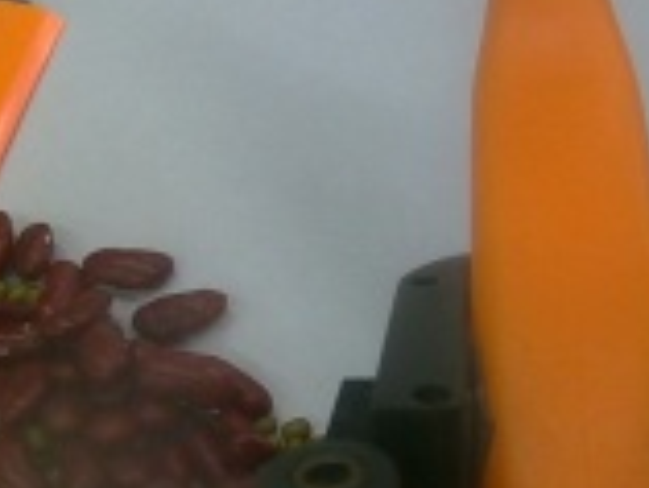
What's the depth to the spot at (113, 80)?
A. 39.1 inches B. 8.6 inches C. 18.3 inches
B
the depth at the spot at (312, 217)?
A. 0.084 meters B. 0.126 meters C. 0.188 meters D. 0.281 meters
C
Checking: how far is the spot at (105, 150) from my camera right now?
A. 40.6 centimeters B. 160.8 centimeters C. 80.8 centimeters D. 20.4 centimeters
D
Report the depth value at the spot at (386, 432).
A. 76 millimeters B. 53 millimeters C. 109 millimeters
A
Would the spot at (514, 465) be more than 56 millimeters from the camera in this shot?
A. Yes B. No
A
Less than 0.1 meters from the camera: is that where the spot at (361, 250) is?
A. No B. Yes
A
